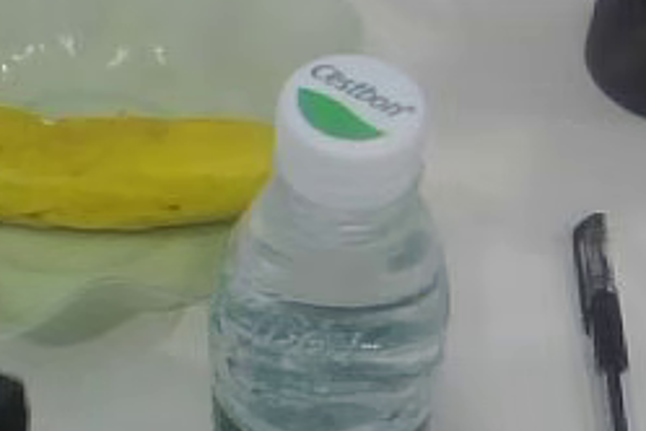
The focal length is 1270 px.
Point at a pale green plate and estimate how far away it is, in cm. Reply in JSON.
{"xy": [102, 1], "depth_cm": 52.8}
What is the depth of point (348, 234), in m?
0.277
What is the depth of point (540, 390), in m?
0.432
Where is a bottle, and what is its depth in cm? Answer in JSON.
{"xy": [330, 299], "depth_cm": 28.9}
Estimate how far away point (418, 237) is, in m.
0.293
